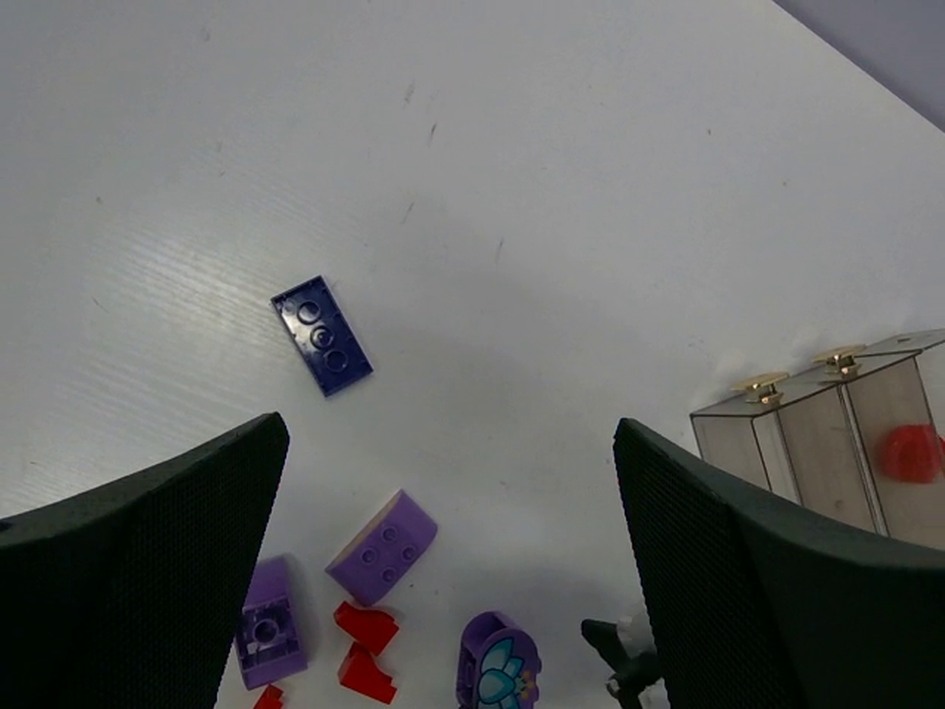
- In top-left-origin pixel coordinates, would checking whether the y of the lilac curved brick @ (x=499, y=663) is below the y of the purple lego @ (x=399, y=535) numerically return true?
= no
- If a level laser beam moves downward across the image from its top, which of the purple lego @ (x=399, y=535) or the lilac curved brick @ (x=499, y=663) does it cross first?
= the purple lego
